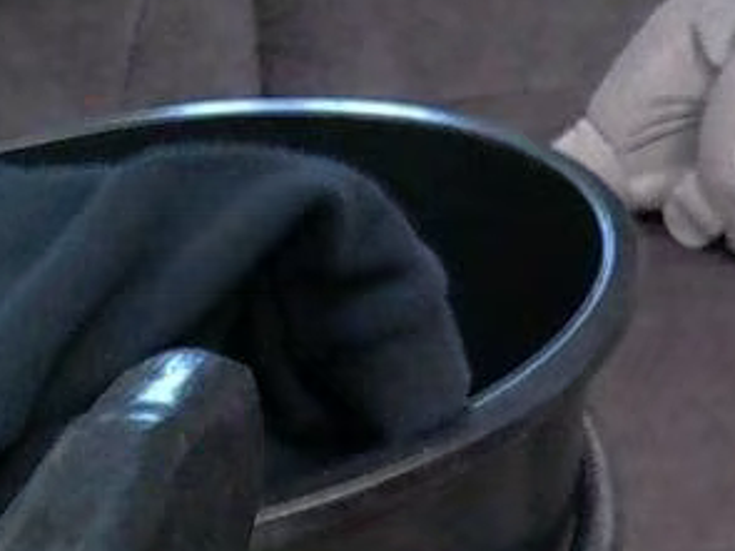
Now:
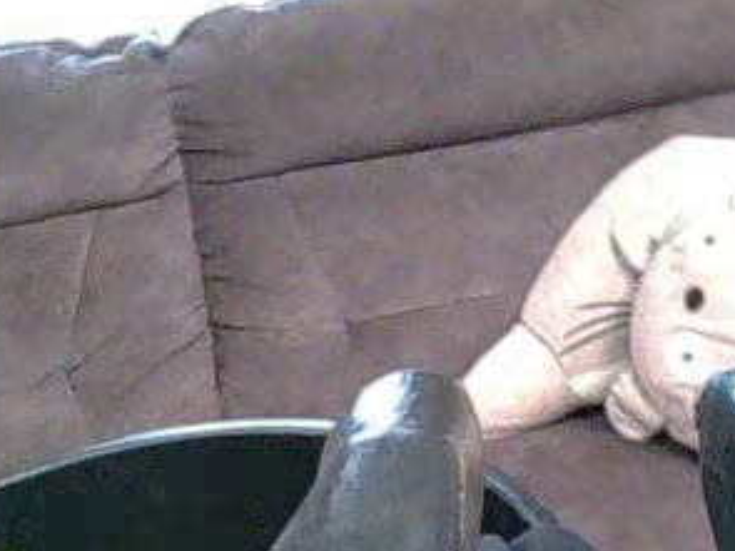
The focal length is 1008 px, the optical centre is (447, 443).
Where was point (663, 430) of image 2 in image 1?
[723, 235]
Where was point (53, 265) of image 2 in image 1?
[105, 18]
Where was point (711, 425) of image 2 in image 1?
on the gripper
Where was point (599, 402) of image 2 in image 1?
[657, 207]
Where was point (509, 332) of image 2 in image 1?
[572, 128]
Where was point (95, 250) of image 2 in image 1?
[149, 6]
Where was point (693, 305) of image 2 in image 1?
out of view
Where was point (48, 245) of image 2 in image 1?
out of view
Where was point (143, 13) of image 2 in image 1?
out of view
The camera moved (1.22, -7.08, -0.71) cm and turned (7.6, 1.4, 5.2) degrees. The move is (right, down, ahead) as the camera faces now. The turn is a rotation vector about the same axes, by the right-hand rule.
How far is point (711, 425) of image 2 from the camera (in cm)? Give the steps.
In image 1: it moves with the camera, so can't triangulate
Depth: about 9.3 cm
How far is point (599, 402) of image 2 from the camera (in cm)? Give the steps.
In image 1: (657, 207)
Lens distortion: small
Corrected for the turn = (657, 207) rotated by (-7.6, -1.4, -5.2) degrees = (611, 329)
Shift in y = 329 - 402 = -73 px
Pixels from centre = 329 - 443 = -114 px
Depth = (focal length * move down - pixels from centre * move ahead) / shift = (1008 * (-7.08) - (-114) * (-0.71)) / (-73) = (-7136.64 - 80.94) / (-73) = -7217.58 / (-73) = 98.9 cm
